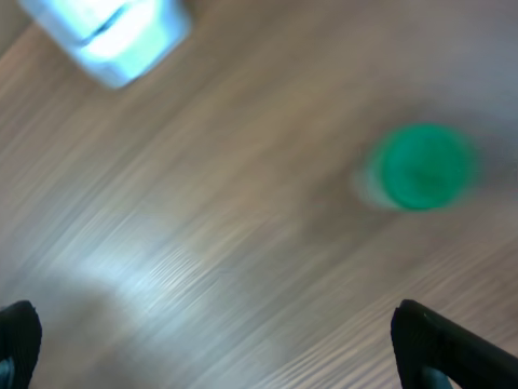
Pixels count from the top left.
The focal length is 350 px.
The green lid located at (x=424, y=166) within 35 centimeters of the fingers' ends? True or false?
true
